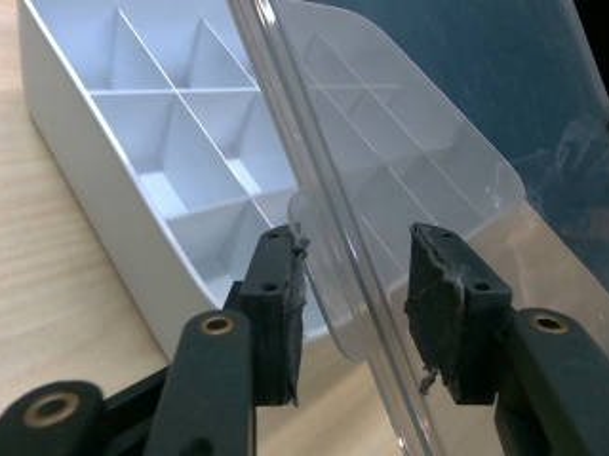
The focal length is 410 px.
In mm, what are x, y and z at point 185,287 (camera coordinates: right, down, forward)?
(-44, 22, 156)

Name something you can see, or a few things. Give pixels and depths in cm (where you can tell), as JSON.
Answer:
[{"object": "lid", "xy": [491, 122]}, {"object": "box", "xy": [139, 122], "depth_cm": 23.5}]

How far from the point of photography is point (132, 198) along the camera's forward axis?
0.168 meters

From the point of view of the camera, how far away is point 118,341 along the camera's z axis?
19.7 centimetres

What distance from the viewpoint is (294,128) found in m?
0.096

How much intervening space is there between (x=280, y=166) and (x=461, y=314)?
0.227m

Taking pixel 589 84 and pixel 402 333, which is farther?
pixel 589 84

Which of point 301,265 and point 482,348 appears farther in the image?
point 301,265

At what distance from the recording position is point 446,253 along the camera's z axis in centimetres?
8.4

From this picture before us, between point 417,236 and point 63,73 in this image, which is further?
point 63,73

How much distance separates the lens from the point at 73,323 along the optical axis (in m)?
0.192

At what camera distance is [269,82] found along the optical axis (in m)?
0.098

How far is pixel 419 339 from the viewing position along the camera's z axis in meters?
0.090

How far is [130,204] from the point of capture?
0.173m

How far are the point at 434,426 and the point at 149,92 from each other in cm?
21.0

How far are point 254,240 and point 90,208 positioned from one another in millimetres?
84

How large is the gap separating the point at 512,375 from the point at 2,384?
0.187 metres

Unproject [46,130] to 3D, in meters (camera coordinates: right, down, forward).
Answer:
(-0.141, -0.054, 0.231)
